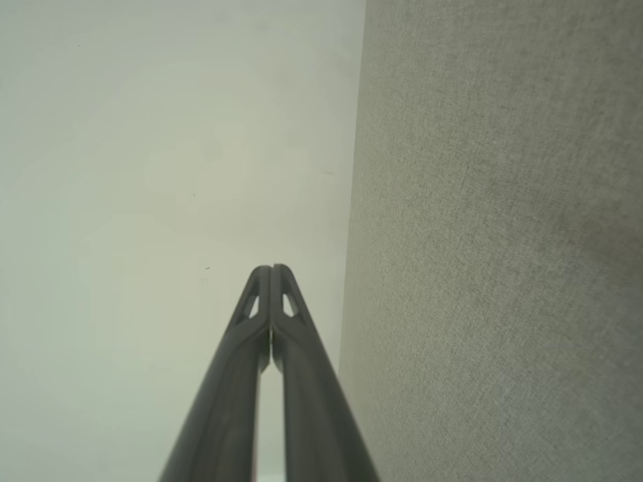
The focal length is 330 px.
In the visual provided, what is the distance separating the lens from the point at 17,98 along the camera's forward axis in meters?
0.391

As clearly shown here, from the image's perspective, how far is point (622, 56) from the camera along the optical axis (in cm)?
12.0

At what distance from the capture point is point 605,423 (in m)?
0.129

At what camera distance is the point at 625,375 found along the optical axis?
4.82 inches

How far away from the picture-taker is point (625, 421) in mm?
122

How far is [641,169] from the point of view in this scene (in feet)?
0.382

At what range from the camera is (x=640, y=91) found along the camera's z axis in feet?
0.380
